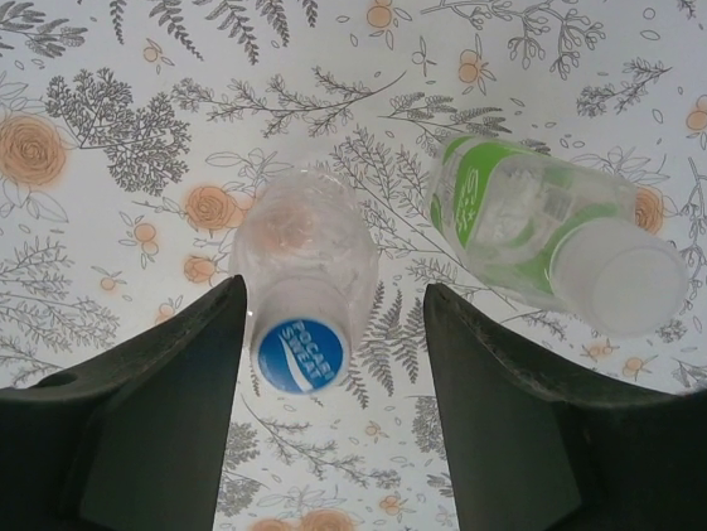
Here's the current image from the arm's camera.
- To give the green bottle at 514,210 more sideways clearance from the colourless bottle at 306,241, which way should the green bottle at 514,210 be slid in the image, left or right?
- Right.
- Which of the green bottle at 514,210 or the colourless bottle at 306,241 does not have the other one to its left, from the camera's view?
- The colourless bottle.
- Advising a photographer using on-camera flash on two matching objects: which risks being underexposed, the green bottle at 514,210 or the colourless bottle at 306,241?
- The colourless bottle.
